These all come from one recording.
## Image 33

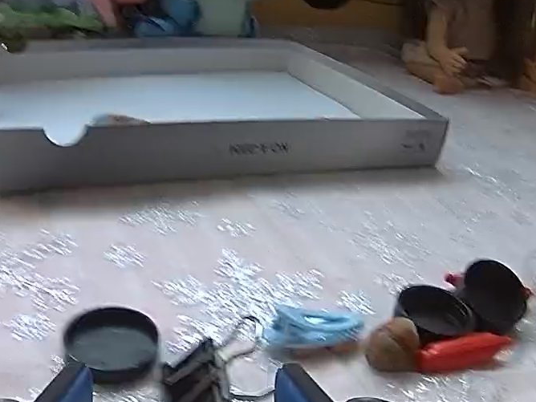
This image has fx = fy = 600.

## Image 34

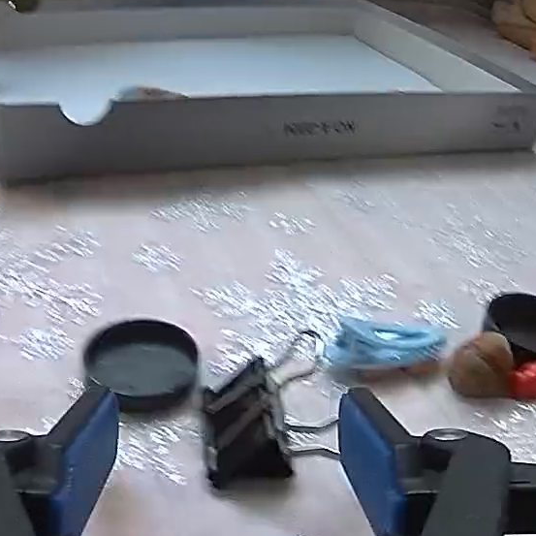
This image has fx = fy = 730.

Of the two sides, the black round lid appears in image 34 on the left.
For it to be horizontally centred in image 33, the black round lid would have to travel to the right.
